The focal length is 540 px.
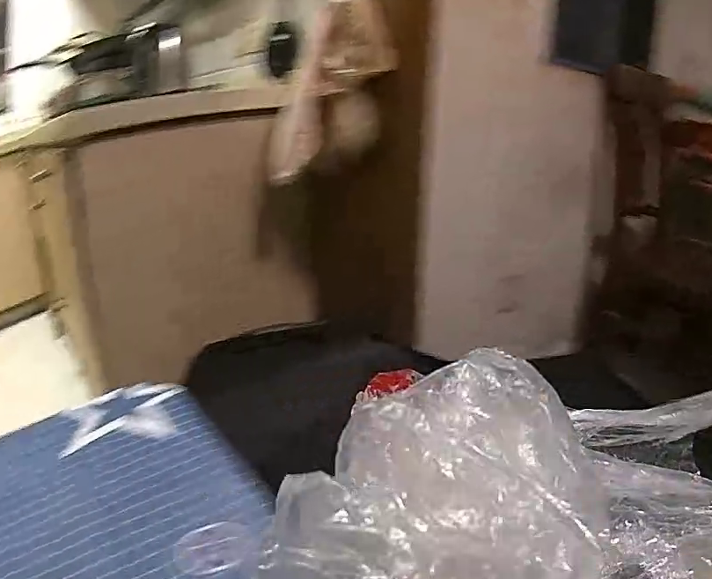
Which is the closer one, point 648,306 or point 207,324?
point 207,324

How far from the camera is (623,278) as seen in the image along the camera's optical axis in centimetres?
134.9

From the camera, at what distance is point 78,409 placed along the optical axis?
460mm

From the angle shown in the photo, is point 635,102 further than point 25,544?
Yes

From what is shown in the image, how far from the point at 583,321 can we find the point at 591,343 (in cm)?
7.0

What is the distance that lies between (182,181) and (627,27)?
5.182ft

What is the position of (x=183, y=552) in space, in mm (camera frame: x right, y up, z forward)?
(-114, -155, 297)

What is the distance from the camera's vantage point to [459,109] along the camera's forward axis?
3.194ft

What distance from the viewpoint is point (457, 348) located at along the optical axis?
1.177 m

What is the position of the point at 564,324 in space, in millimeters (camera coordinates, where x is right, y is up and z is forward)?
(590, -87, 1460)

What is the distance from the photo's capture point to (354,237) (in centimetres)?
110.9

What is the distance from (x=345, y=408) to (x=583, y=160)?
0.932 metres

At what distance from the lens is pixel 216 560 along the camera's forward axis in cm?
29.2

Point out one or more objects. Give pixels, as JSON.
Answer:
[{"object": "crumpled clear plastic bag", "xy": [447, 530]}]

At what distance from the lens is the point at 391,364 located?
86.1cm

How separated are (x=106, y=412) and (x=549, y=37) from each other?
3.659 feet

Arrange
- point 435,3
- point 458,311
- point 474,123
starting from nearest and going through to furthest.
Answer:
point 435,3 → point 474,123 → point 458,311

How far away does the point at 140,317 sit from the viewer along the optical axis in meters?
1.011
